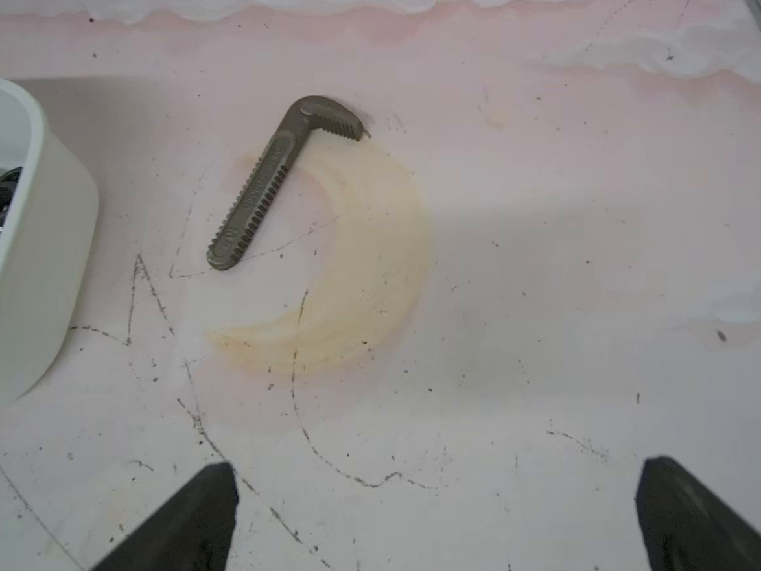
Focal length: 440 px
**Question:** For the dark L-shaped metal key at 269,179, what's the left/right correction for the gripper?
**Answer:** Left by 10.3 cm

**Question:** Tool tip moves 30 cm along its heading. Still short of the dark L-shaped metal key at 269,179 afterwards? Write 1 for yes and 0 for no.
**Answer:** 0

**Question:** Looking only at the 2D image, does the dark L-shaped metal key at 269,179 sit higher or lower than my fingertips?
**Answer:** Higher

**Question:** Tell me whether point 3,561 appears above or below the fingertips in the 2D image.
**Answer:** Below

